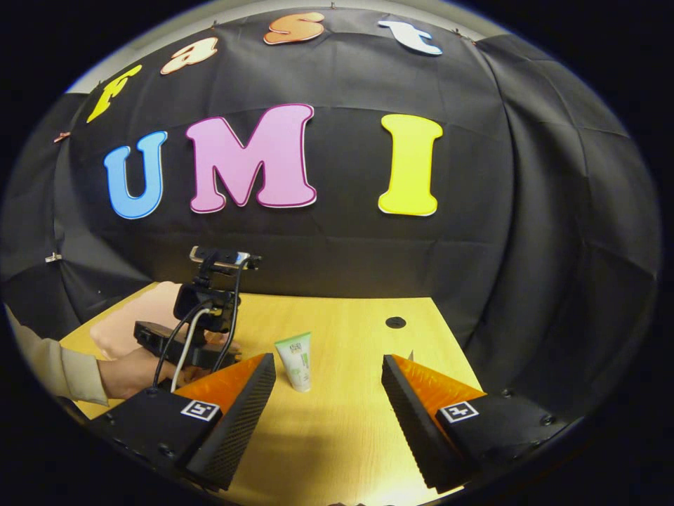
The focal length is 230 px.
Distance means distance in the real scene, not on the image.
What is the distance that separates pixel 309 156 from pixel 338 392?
576 mm

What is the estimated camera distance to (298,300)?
0.675 metres

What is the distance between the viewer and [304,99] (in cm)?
44.5

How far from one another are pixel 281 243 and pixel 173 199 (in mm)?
367

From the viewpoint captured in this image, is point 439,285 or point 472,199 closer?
point 472,199

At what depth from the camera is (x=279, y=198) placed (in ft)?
1.747

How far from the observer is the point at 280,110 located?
448mm

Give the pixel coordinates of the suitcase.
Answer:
(137, 316)

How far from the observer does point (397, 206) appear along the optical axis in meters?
0.554

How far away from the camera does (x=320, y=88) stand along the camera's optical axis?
436 mm

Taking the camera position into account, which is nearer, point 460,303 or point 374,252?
point 374,252

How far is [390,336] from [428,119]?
64.7 cm

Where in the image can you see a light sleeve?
(55, 369)

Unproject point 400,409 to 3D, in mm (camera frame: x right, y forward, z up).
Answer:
(35, 90, -94)

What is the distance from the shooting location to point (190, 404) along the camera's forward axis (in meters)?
0.058

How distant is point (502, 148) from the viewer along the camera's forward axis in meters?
0.499

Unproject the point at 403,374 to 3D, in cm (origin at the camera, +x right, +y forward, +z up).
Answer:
(3.9, 10.9, -7.9)

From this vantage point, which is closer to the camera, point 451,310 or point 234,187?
point 234,187

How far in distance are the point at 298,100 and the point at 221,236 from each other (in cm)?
47.1
